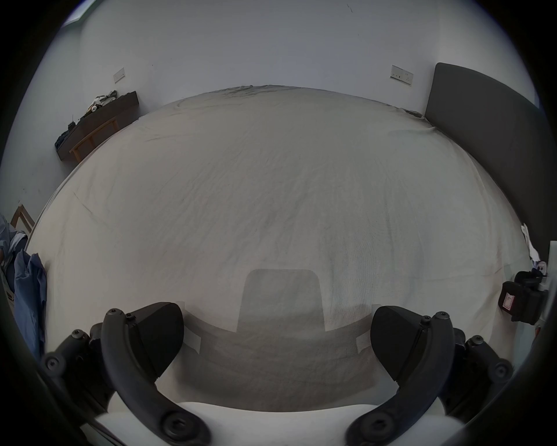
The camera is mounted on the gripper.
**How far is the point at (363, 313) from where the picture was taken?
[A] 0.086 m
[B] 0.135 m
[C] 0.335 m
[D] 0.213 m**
[A] 0.086 m

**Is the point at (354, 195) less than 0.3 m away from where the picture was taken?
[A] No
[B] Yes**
[B] Yes

